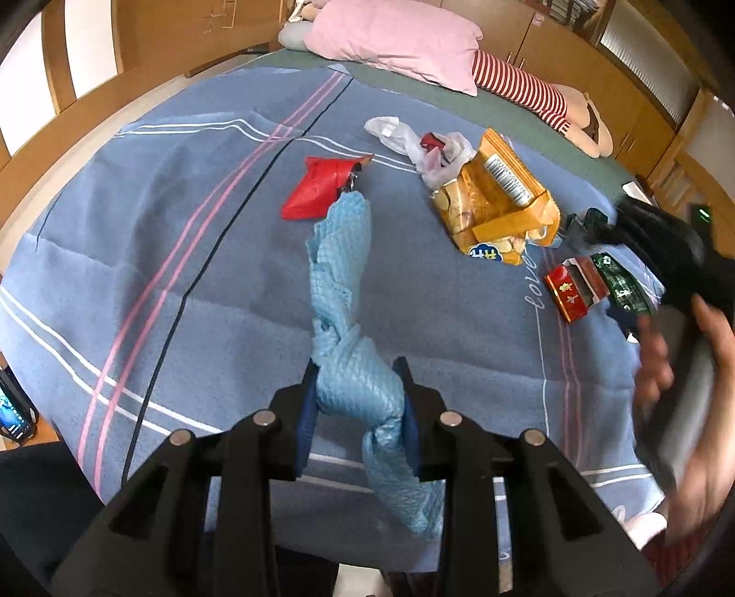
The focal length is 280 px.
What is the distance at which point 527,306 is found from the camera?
0.227 metres

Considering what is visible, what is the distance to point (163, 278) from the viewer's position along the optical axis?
7.04 inches

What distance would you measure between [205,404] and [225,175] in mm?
216

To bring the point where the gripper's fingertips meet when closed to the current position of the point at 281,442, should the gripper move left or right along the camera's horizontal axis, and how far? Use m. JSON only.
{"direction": "left", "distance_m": 0.020}

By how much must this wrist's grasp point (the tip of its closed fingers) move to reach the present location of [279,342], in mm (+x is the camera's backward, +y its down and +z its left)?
(-43, -5, 48)

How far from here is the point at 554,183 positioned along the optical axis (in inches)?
15.26

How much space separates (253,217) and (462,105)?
0.578m

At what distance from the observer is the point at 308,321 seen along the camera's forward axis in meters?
0.185

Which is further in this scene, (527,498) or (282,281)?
(282,281)

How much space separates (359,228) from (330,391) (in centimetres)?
8.6

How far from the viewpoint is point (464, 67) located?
1.869 ft

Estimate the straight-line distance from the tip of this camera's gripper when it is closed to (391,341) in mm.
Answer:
61

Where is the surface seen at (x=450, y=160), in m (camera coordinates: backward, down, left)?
(-0.250, -0.136, -0.095)

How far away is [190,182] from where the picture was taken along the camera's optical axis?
23.2 centimetres

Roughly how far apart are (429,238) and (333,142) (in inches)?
6.70

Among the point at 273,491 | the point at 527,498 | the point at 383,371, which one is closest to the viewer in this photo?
the point at 527,498

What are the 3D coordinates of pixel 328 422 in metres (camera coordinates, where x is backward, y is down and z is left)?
(-0.152, 0.074, 0.016)

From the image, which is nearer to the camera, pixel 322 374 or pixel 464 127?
pixel 322 374

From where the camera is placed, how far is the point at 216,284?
0.611 ft

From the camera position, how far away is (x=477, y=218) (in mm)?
214

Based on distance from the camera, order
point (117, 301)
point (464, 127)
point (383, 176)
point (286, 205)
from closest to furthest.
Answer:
point (117, 301)
point (286, 205)
point (383, 176)
point (464, 127)

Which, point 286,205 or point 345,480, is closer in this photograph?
point 345,480

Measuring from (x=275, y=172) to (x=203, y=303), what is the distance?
155mm

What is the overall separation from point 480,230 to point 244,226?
0.637 ft

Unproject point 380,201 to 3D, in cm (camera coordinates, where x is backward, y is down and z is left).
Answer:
(-25.9, -9.0, -2.3)

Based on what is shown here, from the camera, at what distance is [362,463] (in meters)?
0.140

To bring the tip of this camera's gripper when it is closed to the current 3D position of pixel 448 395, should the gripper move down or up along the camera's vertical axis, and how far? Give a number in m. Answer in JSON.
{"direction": "down", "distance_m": 0.031}
